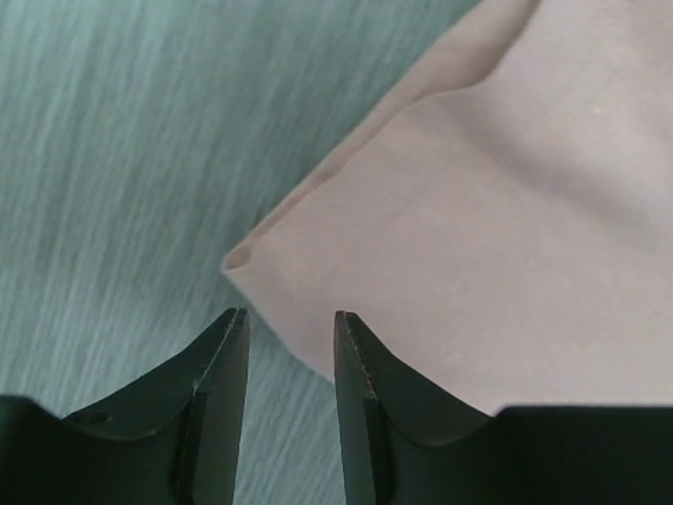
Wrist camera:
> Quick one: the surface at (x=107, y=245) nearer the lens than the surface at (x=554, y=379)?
Yes.
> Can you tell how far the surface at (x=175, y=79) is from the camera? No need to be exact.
The distance from the camera to the surface at (x=175, y=79) is 154 mm.
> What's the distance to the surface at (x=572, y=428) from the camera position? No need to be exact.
From the viewpoint of this photo, the surface at (x=572, y=428) is 35 mm away.
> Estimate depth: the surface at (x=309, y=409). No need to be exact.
The camera sees the surface at (x=309, y=409) at a depth of 202 mm.
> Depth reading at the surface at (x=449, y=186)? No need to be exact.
Along the camera's viewing axis, the surface at (x=449, y=186) is 183 mm out.
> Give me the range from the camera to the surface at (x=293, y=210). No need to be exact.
The range from the camera to the surface at (x=293, y=210) is 175 mm.
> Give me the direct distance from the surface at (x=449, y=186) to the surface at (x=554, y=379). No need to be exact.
Straight-line distance, the surface at (x=449, y=186) to the surface at (x=554, y=379): 95 mm.
